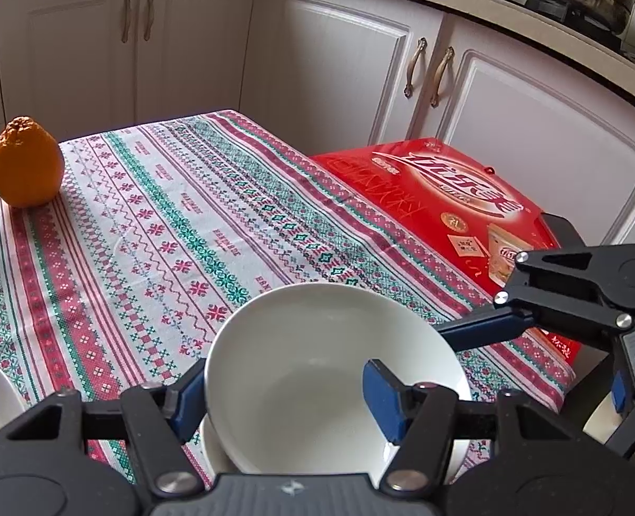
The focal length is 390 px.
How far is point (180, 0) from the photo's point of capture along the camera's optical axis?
33.66 inches

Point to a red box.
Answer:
[449,205]

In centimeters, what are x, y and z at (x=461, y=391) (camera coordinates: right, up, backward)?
(6.3, -5.7, -15.5)

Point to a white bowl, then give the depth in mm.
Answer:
[328,373], 181 mm

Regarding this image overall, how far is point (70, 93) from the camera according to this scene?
804 millimetres

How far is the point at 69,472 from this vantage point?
0.05m

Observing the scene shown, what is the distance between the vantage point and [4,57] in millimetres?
605

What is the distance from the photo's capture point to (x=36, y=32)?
2.074 feet

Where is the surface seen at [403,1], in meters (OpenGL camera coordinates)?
(0.197, 0.564, -0.712)

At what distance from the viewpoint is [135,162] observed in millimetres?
422

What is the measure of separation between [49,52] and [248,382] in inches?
38.97

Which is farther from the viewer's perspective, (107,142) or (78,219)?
(107,142)

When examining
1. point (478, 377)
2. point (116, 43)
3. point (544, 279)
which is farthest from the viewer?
point (116, 43)

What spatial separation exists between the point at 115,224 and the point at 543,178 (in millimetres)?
739

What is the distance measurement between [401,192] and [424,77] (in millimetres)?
416

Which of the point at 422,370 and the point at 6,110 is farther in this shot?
the point at 6,110

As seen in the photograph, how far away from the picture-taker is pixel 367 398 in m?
0.14

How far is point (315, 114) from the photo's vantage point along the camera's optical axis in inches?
40.86

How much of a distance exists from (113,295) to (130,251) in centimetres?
5.3
